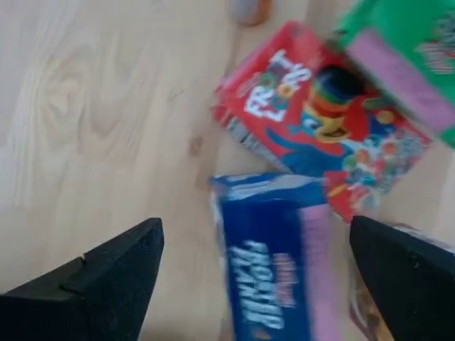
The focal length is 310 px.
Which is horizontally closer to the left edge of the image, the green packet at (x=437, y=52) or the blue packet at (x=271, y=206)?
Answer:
the blue packet
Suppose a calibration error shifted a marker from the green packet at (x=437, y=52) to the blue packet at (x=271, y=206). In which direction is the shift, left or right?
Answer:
left
